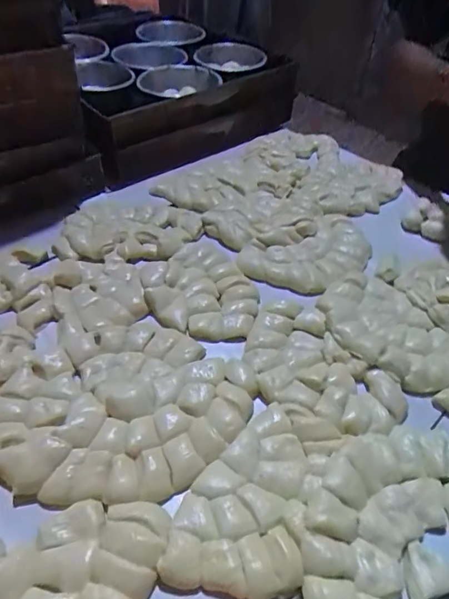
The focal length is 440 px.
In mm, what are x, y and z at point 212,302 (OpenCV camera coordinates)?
(-15, 4, 566)

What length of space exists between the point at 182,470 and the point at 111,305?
22.9 centimetres

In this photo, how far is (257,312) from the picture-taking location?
55.4 centimetres

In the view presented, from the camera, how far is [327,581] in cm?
34.8

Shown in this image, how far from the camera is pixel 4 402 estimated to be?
44.6 centimetres

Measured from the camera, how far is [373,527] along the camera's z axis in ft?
1.23

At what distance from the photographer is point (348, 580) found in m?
0.35

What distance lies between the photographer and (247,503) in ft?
1.26

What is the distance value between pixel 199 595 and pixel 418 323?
0.38 m

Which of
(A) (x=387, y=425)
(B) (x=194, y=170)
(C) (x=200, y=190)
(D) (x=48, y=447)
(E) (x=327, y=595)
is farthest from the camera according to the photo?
(B) (x=194, y=170)

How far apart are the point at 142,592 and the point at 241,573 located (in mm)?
79

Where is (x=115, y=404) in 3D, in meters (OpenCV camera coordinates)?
(-0.111, 0.107, 0.444)

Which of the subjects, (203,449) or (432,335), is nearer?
(203,449)

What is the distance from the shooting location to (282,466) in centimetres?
41.2

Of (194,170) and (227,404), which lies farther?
(194,170)

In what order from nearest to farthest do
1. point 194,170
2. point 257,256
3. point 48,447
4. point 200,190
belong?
point 48,447, point 257,256, point 200,190, point 194,170

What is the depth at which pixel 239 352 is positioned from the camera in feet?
1.68

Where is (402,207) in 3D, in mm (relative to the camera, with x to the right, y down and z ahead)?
(285, -148, 701)

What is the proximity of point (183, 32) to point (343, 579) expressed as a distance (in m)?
1.10

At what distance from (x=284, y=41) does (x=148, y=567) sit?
2.917 ft

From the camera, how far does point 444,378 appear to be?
19.01 inches

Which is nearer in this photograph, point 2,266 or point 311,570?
point 311,570

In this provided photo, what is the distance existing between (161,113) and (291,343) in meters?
0.45
